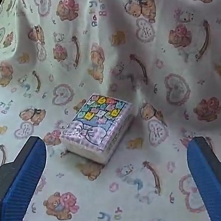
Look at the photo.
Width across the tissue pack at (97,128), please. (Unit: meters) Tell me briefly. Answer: The physical width of the tissue pack at (97,128) comes out to 0.05 meters.
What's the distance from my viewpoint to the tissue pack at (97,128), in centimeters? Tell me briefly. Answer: From where the picture was taken, the tissue pack at (97,128) is about 24 centimeters away.
